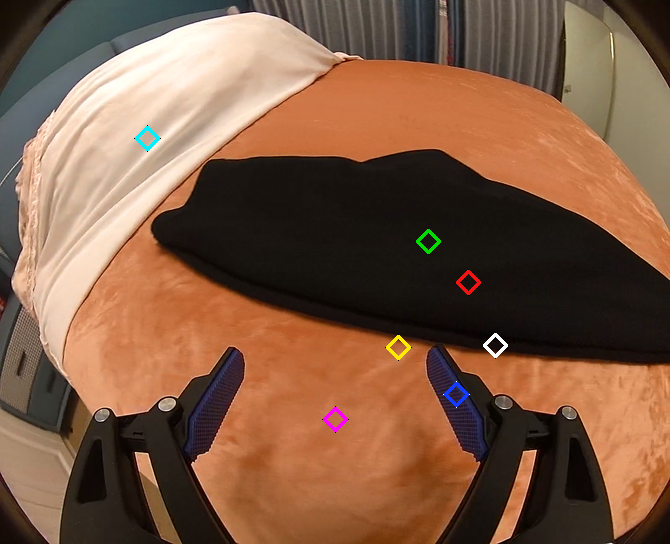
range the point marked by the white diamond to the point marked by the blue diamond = 11.3 cm
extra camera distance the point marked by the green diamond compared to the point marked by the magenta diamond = 4.8 cm
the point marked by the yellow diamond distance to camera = 17.9 cm
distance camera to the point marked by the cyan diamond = 37.7 cm
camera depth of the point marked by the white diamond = 16.3 cm
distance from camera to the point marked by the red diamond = 17.9 cm
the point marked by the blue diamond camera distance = 8.0 cm
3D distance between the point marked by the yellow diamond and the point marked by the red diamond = 7.3 cm
